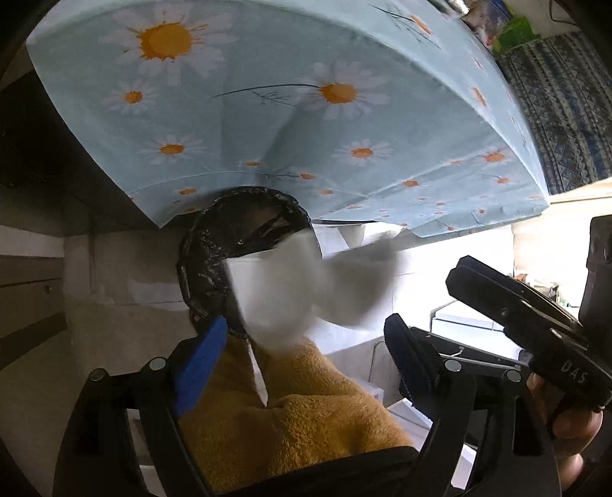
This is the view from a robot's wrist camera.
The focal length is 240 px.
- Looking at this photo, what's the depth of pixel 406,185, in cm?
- 31.3 centimeters, roughly.
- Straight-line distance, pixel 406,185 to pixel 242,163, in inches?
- About 8.9 inches apart.
